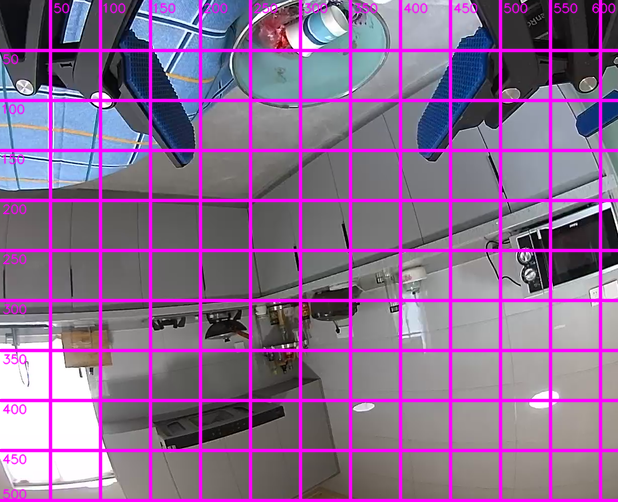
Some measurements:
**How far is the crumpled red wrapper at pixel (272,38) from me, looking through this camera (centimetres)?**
42

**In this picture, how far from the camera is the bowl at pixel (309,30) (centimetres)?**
40

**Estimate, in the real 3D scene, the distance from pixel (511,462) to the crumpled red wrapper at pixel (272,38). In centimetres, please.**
226

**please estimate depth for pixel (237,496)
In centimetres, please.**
171

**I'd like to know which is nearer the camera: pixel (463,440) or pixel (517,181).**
pixel (517,181)

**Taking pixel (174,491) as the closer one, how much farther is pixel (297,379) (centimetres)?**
116

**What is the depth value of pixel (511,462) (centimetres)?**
126

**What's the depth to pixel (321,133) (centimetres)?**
160

